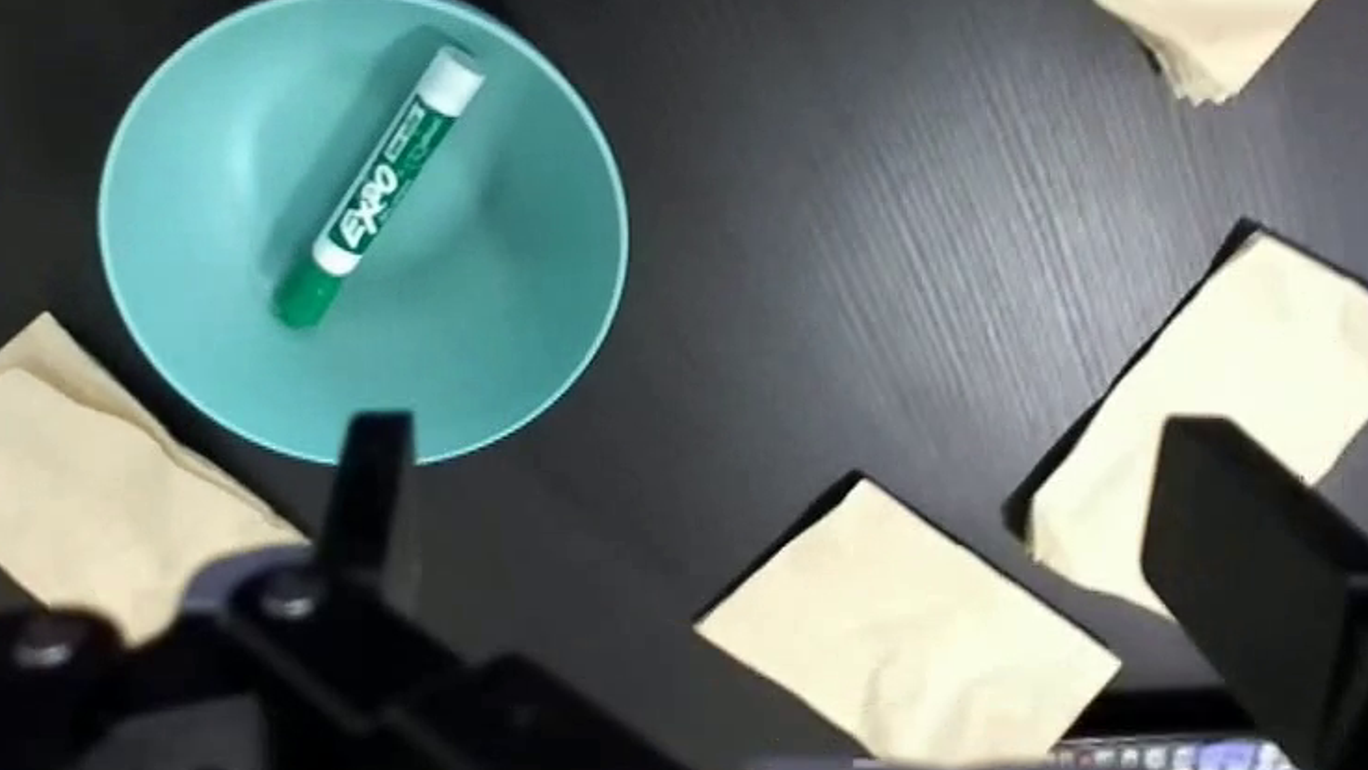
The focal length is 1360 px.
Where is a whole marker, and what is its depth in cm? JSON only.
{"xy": [383, 185], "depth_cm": 48.6}
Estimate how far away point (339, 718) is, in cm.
9.9
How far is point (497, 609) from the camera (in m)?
0.608
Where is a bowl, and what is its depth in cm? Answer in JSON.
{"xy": [493, 324], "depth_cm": 50.6}
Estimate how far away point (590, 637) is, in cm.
61.6
